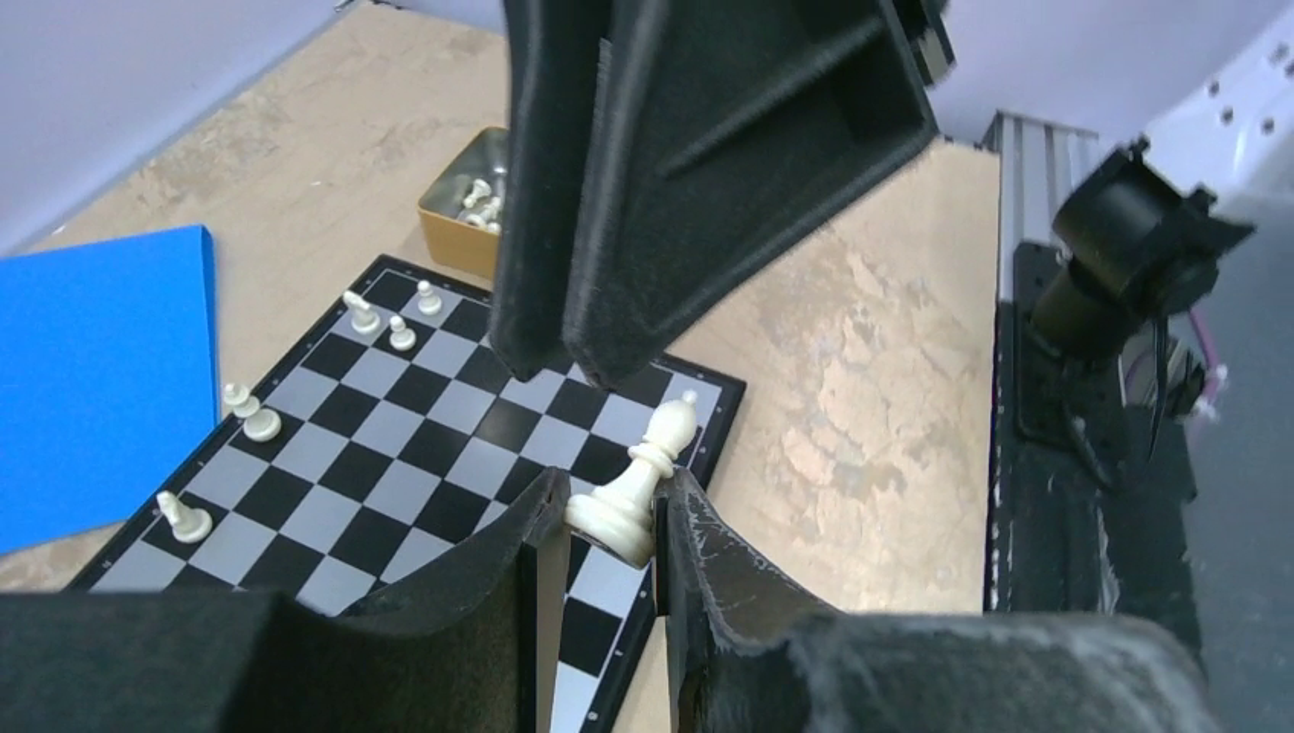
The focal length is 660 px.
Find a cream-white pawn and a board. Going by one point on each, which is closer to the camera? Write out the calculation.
Cream-white pawn: at (191, 519), depth ≈ 34.1 cm
Board: at (420, 435), depth ≈ 39.3 cm
Compare the depths: 34.1 < 39.3
Closer to the camera: cream-white pawn
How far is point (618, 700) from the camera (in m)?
0.32
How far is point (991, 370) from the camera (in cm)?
47.4
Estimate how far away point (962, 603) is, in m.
0.37
